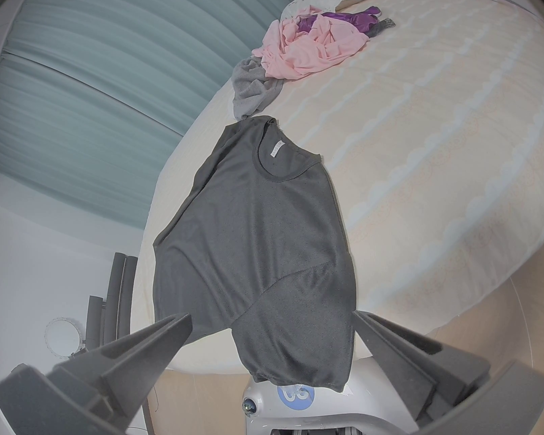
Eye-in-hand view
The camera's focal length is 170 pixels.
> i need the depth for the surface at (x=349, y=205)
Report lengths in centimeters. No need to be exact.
Its depth is about 18 centimeters.
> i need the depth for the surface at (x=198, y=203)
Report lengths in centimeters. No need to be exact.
Roughly 44 centimeters.
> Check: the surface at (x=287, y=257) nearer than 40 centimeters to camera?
Yep
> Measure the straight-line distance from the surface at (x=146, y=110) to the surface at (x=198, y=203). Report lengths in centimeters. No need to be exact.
approx 150 centimeters
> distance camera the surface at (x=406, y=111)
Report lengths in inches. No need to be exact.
About 6 inches.
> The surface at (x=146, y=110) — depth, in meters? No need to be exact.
I'd say 1.19 meters.
